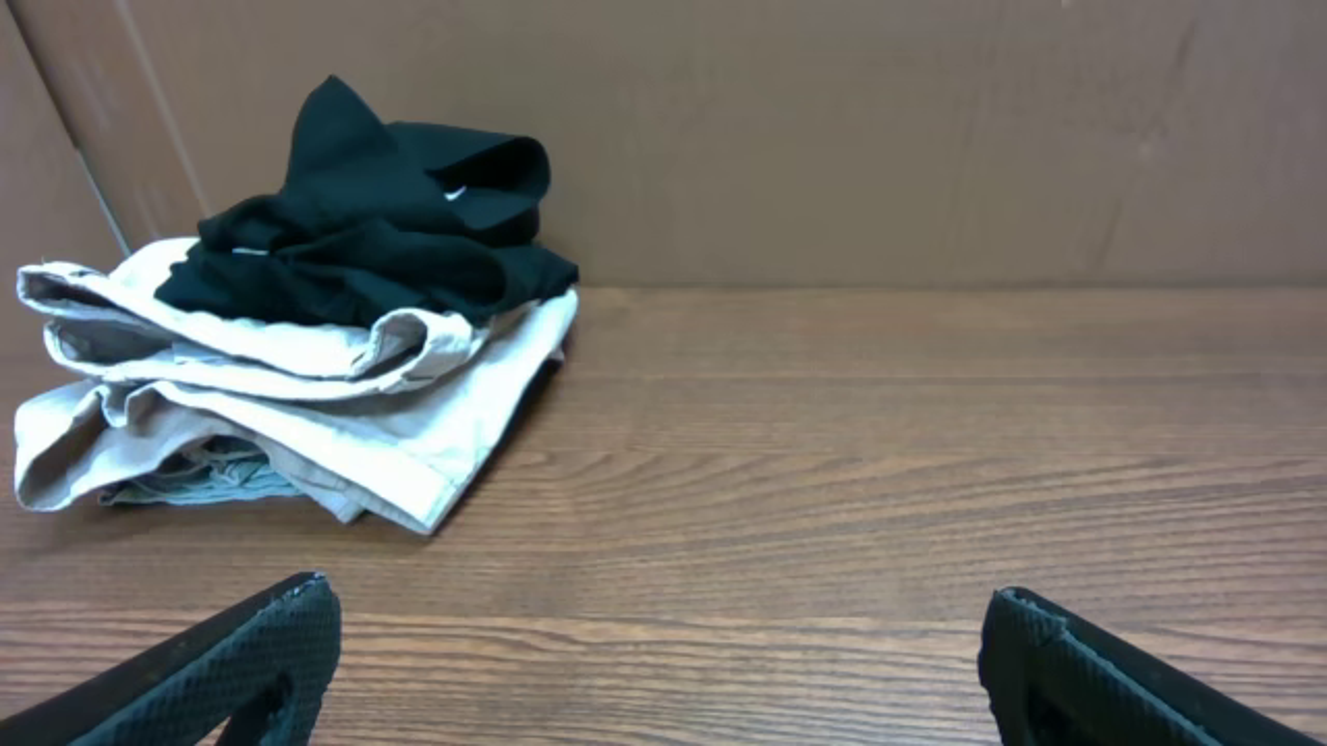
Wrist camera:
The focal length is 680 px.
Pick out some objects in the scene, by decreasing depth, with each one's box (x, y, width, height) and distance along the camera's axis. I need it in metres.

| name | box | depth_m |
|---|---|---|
| black cloth | [156, 77, 422, 250] | 0.375 |
| blue denim cloth | [102, 437, 201, 69] | 0.366 |
| white cloth | [15, 290, 563, 243] | 0.335 |
| white cloth | [17, 238, 503, 164] | 0.334 |

